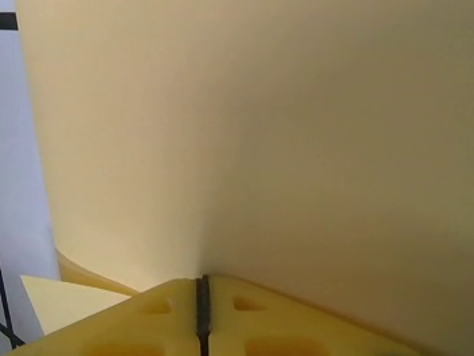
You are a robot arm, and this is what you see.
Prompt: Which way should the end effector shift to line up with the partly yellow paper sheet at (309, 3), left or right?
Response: right

